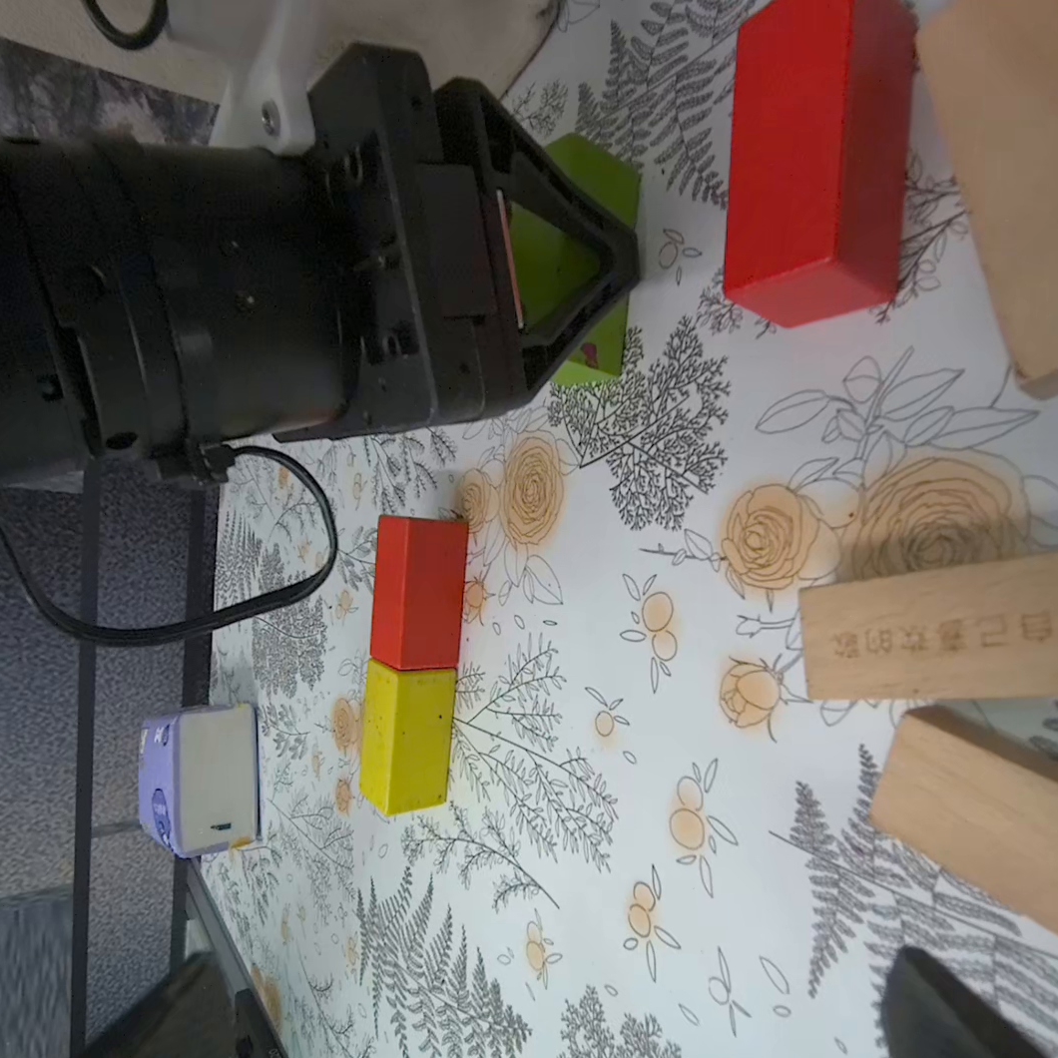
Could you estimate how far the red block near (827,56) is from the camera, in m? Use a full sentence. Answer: The camera is separated from the red block near (827,56) by 0.138 m.
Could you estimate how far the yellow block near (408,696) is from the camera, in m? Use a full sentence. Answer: The camera is separated from the yellow block near (408,696) by 0.287 m.
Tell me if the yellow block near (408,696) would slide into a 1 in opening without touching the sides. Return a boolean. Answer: False
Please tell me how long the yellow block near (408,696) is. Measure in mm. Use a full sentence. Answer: The longest visible dimension of the yellow block near (408,696) is 59 mm.
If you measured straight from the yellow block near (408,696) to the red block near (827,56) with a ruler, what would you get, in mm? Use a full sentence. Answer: In the real scene, the yellow block near (408,696) and the red block near (827,56) are separated by 237 mm, point to point.
